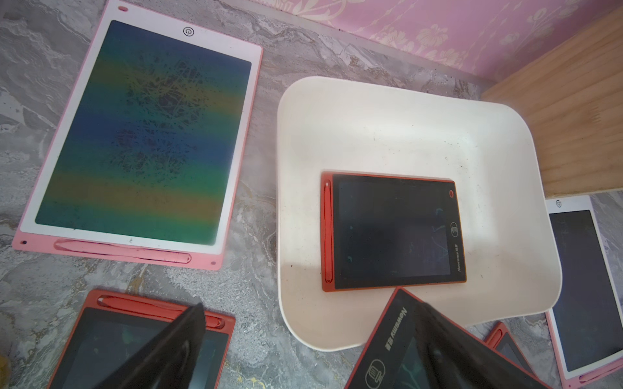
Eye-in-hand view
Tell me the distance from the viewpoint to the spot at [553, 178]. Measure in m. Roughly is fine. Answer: 0.29 m
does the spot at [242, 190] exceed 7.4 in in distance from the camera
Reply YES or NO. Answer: YES
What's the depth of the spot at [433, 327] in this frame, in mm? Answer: 81 mm
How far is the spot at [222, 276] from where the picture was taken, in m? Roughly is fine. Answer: 0.25 m
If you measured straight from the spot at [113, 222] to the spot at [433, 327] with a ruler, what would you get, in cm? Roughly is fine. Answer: 29 cm
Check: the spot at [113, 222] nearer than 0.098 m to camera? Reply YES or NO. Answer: NO
